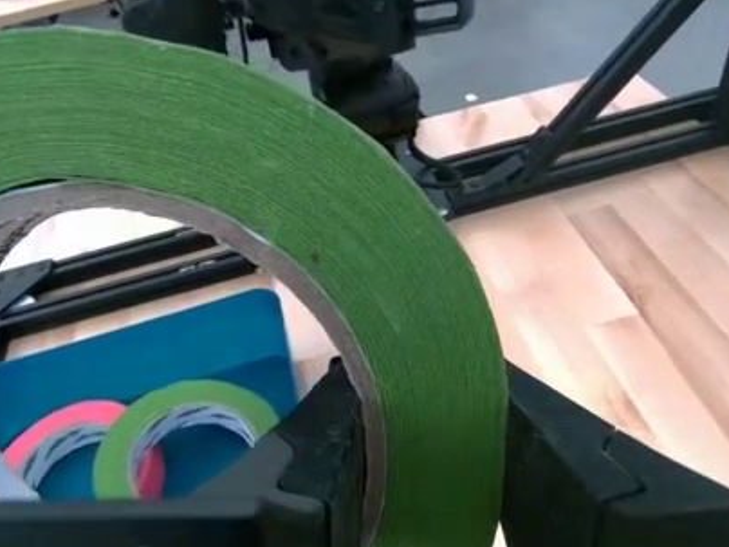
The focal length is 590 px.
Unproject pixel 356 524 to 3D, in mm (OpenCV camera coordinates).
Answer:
(-1, 36, 83)

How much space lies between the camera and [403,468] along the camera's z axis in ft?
0.29

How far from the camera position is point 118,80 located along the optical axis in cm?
7.9

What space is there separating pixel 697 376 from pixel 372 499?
39.1 cm

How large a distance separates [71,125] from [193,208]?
0.02m

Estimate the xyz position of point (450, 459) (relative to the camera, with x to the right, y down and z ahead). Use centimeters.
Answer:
(1.3, 2.8, 8.8)

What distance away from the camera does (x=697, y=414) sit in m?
0.38

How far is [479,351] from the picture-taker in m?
0.09

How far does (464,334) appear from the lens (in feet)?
0.28

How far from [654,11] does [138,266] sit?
1.666ft

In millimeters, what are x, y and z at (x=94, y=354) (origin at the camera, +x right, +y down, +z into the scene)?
(-198, 60, 430)

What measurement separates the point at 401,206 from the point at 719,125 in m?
0.61

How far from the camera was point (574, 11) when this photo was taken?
2.74 m

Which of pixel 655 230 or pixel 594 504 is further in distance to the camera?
pixel 655 230

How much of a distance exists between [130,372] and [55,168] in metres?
0.40

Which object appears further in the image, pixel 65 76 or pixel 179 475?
pixel 179 475

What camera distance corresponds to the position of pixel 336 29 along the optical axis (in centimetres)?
26.4

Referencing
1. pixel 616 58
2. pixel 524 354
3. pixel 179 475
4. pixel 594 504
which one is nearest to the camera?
pixel 594 504

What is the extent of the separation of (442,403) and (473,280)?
19 millimetres

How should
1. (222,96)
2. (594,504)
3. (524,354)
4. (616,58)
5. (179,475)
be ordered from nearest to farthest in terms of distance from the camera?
1. (594,504)
2. (222,96)
3. (179,475)
4. (524,354)
5. (616,58)

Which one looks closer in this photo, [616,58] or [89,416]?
[89,416]

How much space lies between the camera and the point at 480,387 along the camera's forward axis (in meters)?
0.09

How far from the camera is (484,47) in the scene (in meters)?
2.60
